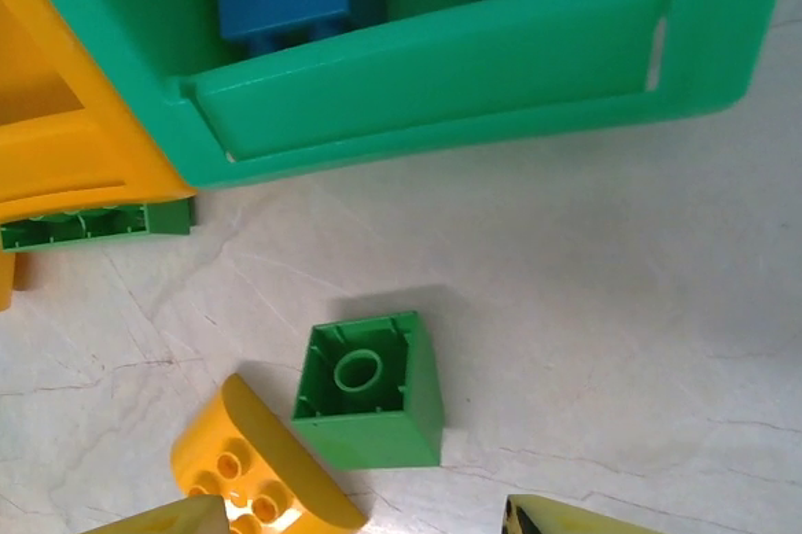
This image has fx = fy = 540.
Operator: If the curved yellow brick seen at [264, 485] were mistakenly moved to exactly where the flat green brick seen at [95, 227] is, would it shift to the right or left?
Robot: left
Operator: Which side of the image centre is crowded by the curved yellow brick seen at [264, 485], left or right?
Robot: left
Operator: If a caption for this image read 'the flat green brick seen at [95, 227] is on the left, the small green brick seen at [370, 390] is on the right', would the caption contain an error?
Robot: no
